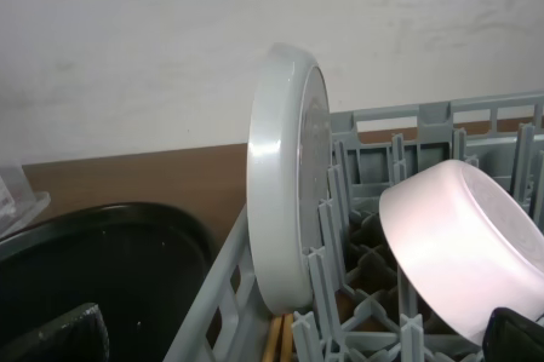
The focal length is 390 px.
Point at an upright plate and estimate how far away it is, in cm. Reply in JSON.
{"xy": [287, 171], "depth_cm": 21.2}
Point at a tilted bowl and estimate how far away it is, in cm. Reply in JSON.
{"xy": [469, 250], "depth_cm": 20.6}
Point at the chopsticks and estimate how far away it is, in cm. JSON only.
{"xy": [269, 354], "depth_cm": 26.9}
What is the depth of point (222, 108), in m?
0.655
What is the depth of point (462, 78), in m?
0.566
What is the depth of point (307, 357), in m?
0.209
